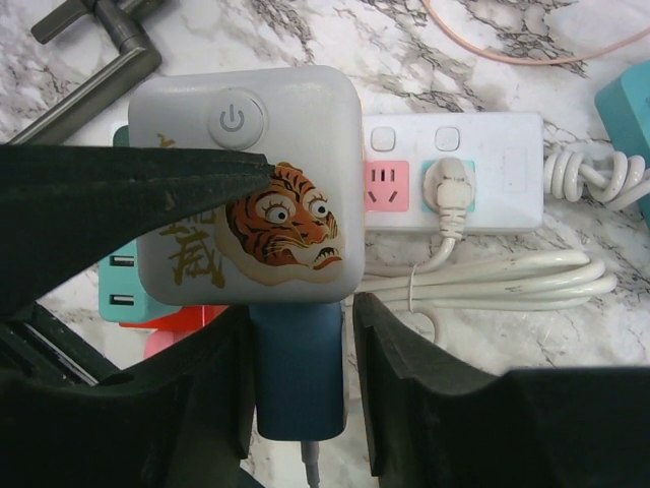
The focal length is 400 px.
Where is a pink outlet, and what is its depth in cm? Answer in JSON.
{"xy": [387, 177], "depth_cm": 25.9}
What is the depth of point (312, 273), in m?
0.095
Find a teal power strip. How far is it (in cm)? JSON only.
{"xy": [624, 101], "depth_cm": 25.7}
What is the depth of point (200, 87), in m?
0.095
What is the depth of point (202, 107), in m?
0.095
